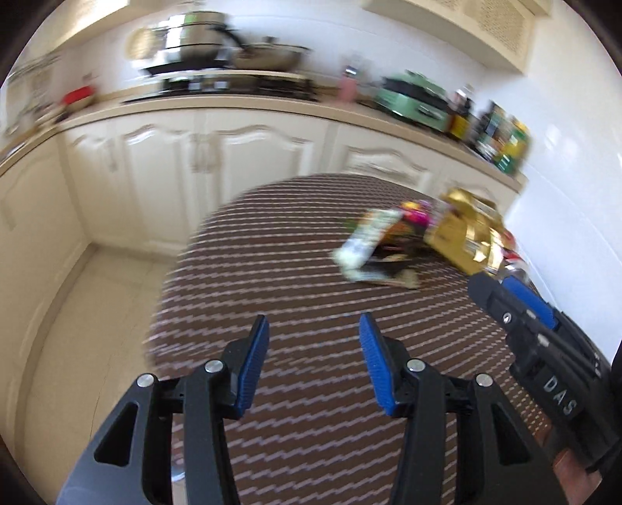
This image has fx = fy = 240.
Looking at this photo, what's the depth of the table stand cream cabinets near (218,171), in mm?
712 mm.
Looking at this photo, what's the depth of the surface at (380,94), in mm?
811 mm.
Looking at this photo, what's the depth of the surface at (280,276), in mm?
222 mm.
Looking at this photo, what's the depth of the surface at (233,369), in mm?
77 mm.
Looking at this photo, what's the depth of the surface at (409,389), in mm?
69 mm.
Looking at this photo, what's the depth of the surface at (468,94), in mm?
688 mm.
